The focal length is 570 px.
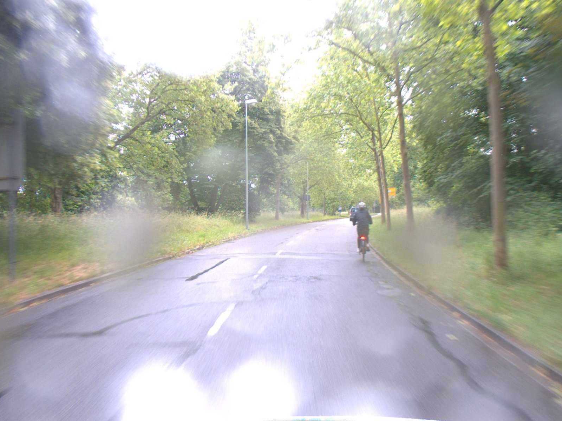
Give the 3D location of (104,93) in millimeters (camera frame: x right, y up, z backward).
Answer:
(-4032, 2565, -13174)

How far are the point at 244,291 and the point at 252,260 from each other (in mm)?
6864

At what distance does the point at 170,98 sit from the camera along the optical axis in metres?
33.1

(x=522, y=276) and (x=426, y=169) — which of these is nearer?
(x=522, y=276)

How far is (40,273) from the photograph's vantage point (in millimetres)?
12318

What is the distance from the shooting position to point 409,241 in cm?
2129

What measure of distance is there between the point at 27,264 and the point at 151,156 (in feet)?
71.4

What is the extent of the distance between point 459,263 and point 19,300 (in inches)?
366

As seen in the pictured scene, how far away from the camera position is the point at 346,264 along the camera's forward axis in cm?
1670

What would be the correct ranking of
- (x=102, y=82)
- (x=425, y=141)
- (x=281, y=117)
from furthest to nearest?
(x=281, y=117)
(x=425, y=141)
(x=102, y=82)

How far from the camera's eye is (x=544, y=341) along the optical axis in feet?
19.2

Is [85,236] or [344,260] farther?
[85,236]

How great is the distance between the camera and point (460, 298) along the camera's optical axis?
9.00 m

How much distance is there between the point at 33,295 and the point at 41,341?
340cm

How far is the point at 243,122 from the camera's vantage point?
4825 cm

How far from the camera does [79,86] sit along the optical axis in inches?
487

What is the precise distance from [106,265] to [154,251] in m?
4.85

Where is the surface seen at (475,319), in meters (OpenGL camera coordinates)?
(2.74, -1.47, -7.91)

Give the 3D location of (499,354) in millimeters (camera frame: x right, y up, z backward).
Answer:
(2486, -1567, -6366)

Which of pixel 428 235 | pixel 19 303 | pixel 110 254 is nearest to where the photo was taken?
pixel 19 303

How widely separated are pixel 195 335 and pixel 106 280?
22.5 feet

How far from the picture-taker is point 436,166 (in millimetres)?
30483

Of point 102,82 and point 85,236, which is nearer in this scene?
point 102,82
